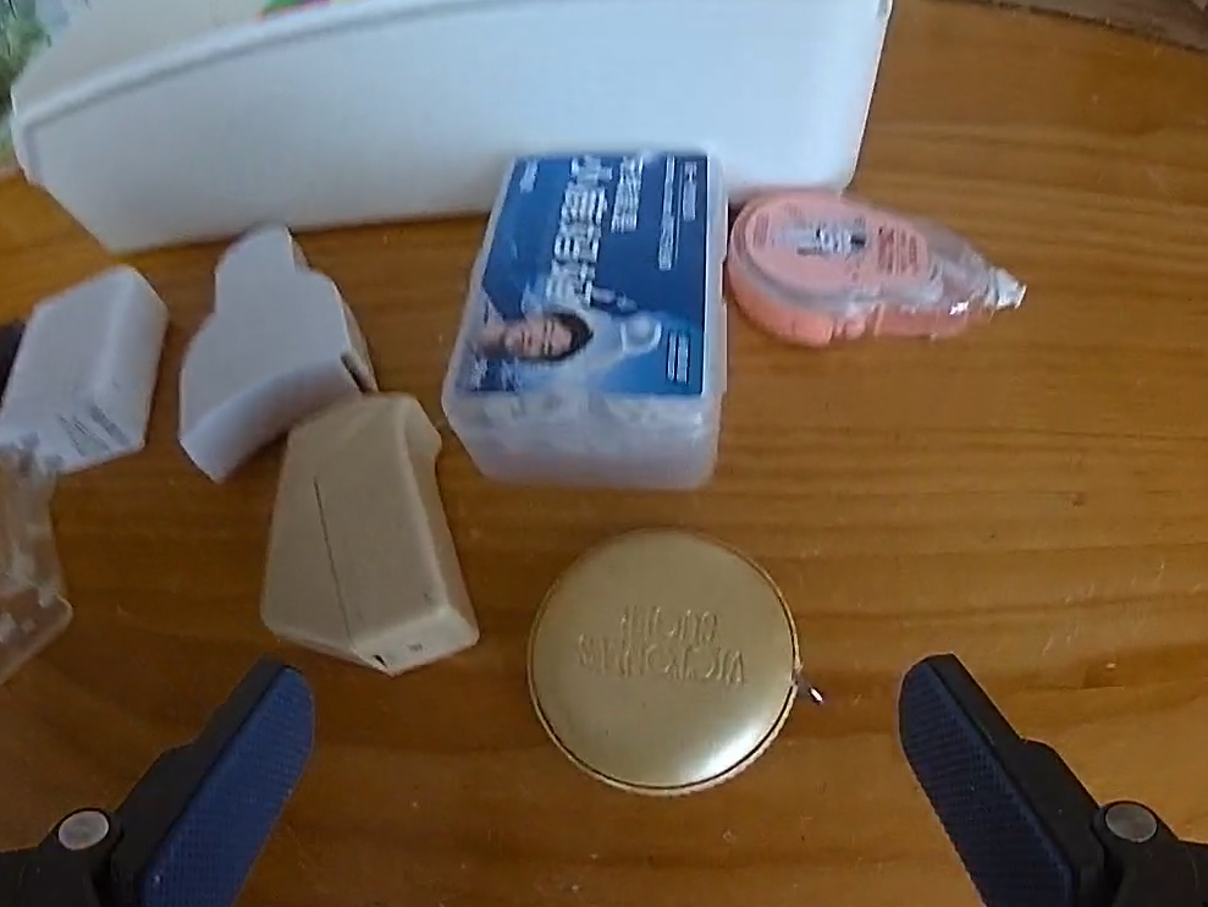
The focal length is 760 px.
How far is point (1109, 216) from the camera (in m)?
0.204
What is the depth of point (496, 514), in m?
0.180
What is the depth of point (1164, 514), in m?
0.154
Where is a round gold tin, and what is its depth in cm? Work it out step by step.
Location: (666, 660)
Edges: (547, 593), (778, 732)
Apparent size = √((778 − 547)² + (732 − 593)²) = 270 px
True size ≈ 5.3 cm
Depth = focal length × true size ÷ apparent size = 760 × 5.3 ÷ 270 = 14.9 cm
